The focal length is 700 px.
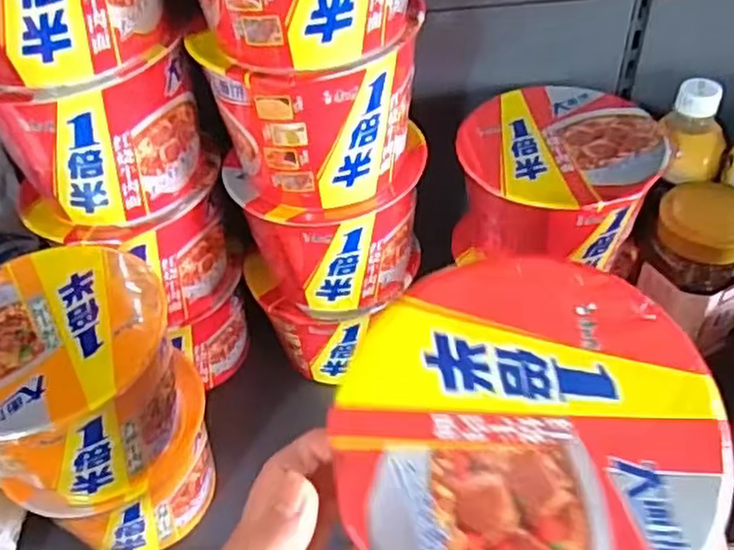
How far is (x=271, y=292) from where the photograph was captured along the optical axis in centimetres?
56.1

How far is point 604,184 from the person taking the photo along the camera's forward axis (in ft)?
1.504

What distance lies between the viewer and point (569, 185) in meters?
0.461

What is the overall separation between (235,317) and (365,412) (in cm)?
34.9

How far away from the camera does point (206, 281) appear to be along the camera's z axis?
536mm

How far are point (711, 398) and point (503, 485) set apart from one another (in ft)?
0.272

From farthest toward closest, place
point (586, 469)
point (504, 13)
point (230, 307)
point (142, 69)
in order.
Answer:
point (230, 307)
point (504, 13)
point (142, 69)
point (586, 469)

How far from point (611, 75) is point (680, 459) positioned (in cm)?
37.5

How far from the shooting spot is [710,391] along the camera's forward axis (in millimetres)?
255

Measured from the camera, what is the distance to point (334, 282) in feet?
1.669

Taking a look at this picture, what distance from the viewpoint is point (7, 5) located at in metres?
0.349

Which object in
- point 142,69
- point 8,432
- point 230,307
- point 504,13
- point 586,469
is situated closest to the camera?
point 586,469

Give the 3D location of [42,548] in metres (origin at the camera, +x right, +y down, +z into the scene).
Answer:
(-0.259, 0.218, 0.549)

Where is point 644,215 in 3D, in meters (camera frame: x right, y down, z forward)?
(0.221, -0.047, 0.557)

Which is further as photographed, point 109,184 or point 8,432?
point 109,184

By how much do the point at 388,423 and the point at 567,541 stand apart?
0.077 metres

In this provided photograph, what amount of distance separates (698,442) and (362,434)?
0.407ft

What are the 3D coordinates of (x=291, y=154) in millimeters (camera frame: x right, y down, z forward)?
(-46, -73, 427)

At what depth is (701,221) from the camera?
0.506 m

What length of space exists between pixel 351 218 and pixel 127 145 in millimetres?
145

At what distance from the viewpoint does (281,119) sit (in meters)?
0.407

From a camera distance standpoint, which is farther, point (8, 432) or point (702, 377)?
point (8, 432)

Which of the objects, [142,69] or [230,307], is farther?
[230,307]
